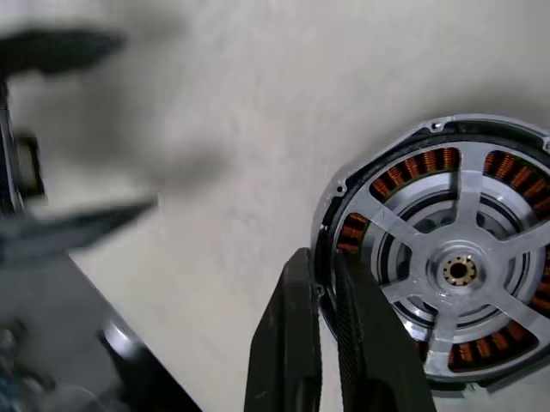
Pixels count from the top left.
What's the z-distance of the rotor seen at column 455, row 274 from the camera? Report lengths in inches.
3.5 inches
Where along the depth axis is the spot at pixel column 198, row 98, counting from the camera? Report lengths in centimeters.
16.2 centimeters
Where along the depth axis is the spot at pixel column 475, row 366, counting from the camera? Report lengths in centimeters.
9.2 centimeters
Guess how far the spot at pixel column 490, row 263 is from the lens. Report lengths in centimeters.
8.7 centimeters
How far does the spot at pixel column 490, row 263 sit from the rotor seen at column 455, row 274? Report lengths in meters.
0.009 meters
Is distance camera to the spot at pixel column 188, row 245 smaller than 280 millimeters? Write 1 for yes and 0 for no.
1
